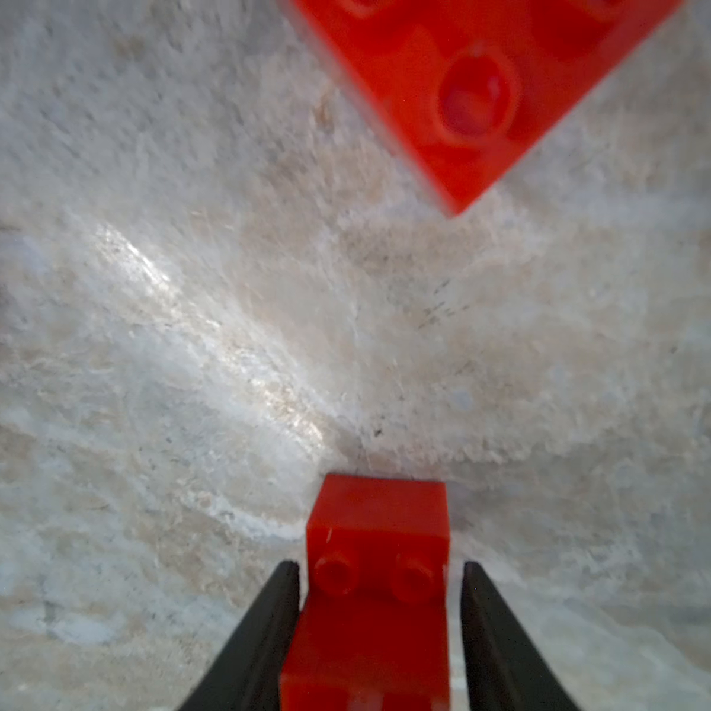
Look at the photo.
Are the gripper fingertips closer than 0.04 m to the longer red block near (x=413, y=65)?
no
